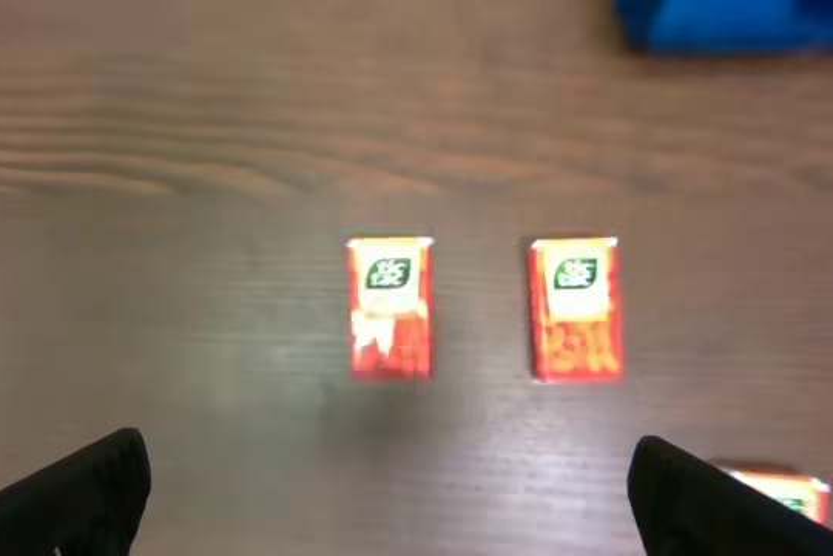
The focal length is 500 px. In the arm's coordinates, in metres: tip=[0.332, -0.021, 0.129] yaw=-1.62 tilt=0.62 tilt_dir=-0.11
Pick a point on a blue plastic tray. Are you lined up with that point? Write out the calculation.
Blue plastic tray: at (752, 23)
Spot straight below the gripper: (382, 403)
Gap right in the image ≈ 0.162 m
Gap up in the image ≈ 0.172 m
Image right, in the arm's axes = (cos(yaw), sin(yaw)) = (cos(-1.62), sin(-1.62)) = (-0.049, -0.999)
Image up, in the arm's axes = (-sin(yaw), cos(yaw)) = (0.999, -0.049)
Move = gap right × image right + gap up × image up = 0.162 × (-0.049, -0.999) + 0.172 × (0.999, -0.049) = (0.164, -0.170) m
New position = tip + move = (0.332, -0.021) + (0.164, -0.170) = (0.496, -0.191) m
Distance to move = √(0.164² + (-0.170)²) = 0.236 m
Lined up (within 0.02 m)? 0.236 ≥ 0.02, so no
